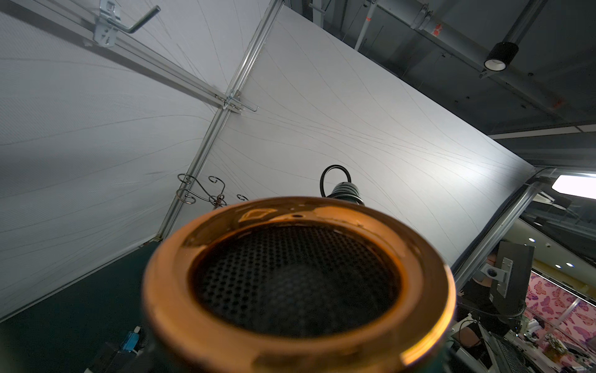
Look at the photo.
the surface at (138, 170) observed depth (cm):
55.8
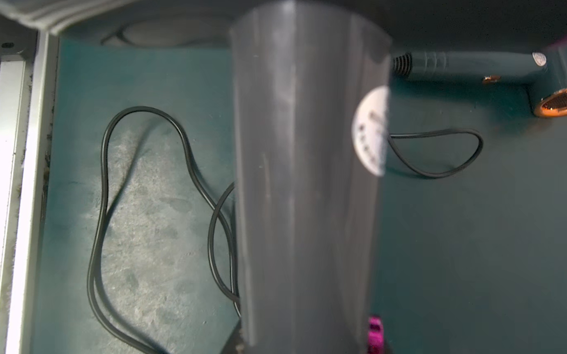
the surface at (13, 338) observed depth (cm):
24.7
